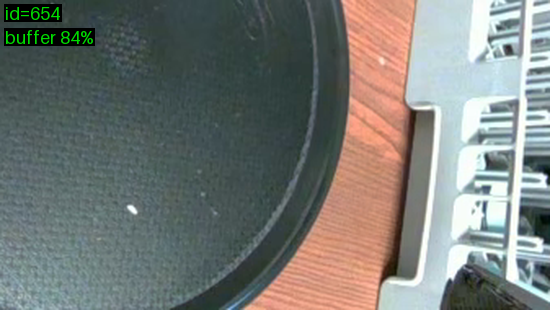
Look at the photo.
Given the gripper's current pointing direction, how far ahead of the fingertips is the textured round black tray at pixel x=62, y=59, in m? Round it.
0.21 m
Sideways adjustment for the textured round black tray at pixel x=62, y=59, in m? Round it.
Left by 0.08 m
